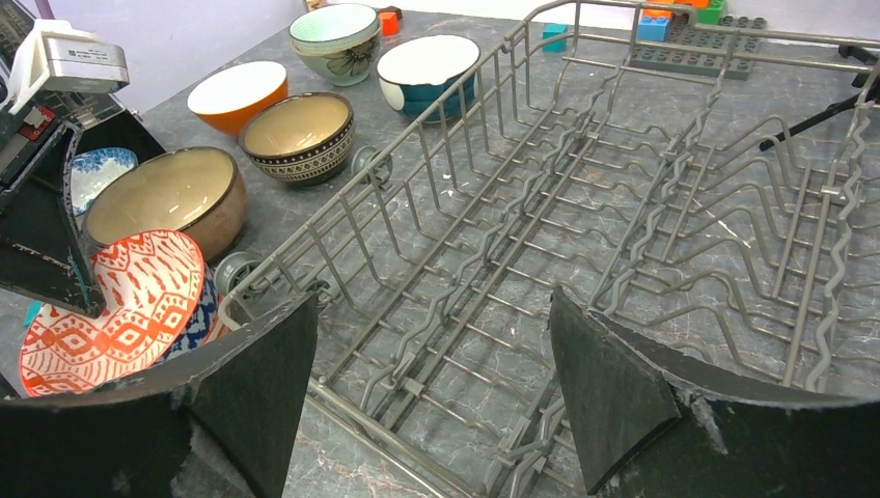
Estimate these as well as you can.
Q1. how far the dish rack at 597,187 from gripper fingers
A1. 28.7 centimetres

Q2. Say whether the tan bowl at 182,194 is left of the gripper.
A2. yes

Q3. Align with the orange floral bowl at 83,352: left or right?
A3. left

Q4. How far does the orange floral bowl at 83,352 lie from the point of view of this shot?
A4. 29.2 centimetres

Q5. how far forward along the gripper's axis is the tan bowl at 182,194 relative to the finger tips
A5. 23.2 centimetres

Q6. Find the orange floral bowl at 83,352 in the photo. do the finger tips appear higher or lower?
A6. higher

